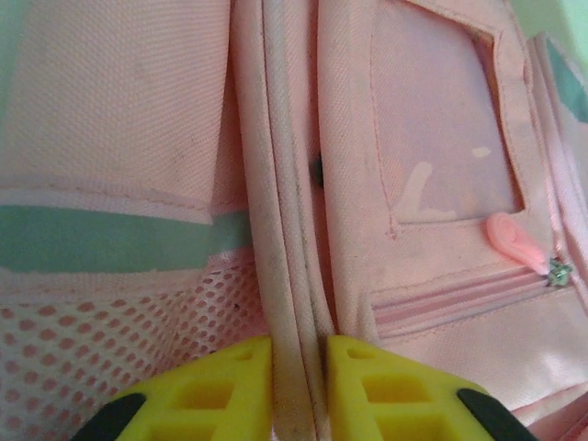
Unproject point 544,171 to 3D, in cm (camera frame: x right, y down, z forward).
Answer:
(14.4, -2.8, 20.6)

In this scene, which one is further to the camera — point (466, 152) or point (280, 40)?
point (466, 152)

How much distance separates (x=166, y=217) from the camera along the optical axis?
82 millimetres

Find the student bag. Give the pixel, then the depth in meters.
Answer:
(442,156), 0.165 meters

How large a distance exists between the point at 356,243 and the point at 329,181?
0.02m

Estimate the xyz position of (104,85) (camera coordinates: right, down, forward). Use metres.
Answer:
(-0.038, -0.027, 0.071)

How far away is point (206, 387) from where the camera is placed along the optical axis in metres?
0.07

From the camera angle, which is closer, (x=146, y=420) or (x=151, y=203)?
(x=146, y=420)

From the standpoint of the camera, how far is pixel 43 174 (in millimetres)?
66

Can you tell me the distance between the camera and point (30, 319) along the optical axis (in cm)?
6.4

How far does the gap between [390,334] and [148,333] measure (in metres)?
0.08

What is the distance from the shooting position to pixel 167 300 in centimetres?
8.3

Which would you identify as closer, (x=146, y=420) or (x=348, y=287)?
(x=146, y=420)

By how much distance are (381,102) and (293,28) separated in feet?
0.18

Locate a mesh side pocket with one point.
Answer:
(110, 340)

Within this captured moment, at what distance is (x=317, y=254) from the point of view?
9.8 cm

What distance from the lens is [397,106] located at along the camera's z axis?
0.15m

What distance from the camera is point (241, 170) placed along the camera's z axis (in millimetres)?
102

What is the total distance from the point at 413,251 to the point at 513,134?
0.11 m
